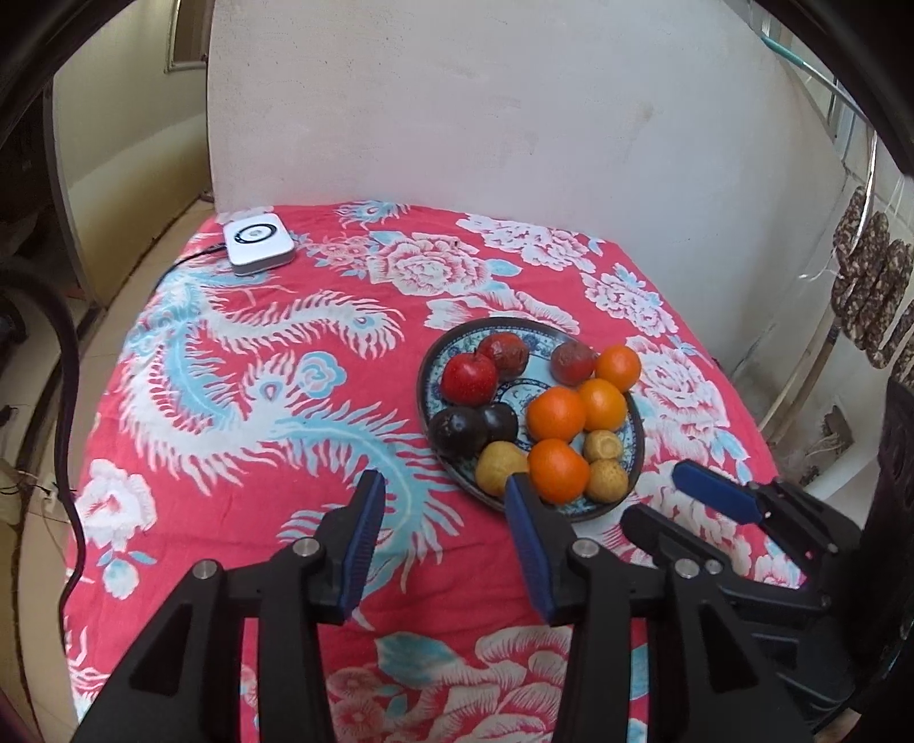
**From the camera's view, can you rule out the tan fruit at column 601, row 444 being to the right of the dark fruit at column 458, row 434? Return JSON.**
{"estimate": "no"}

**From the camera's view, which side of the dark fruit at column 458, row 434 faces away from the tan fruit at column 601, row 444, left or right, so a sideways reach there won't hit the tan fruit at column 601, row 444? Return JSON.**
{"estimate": "left"}

